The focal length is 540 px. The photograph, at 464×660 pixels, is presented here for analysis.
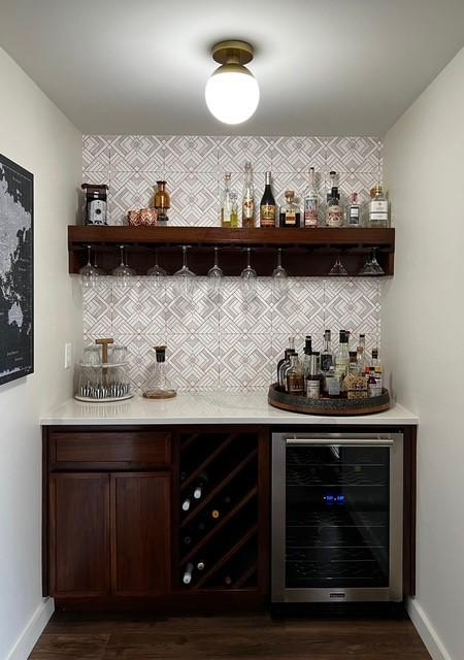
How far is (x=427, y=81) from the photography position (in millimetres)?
2275

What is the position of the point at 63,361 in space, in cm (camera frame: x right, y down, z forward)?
(-85, 16, 274)

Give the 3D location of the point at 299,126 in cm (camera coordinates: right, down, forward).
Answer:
(35, -107, 286)

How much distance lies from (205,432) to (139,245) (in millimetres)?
1052

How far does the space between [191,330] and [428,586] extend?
5.63ft

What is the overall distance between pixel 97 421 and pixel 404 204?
5.87ft

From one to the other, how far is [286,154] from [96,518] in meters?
2.15

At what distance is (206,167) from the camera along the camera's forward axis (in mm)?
3070

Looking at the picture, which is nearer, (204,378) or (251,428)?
(251,428)

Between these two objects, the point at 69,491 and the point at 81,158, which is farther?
the point at 81,158

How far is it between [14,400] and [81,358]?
0.93m

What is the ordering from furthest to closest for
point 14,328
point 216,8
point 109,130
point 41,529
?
point 109,130
point 41,529
point 14,328
point 216,8

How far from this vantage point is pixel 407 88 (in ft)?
7.69

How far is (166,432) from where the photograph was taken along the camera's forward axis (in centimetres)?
248

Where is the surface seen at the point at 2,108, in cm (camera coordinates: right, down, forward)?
(-84, -81, 199)

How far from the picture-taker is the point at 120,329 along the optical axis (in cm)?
309

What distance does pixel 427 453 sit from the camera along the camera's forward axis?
7.65 ft

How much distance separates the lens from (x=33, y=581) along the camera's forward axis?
2.32m

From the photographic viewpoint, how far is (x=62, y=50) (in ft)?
6.58

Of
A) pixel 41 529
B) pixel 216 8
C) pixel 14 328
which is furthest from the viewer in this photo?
pixel 41 529

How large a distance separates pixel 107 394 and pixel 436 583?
1.75m

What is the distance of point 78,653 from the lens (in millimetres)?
2262

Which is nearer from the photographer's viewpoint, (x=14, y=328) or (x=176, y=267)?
(x=14, y=328)
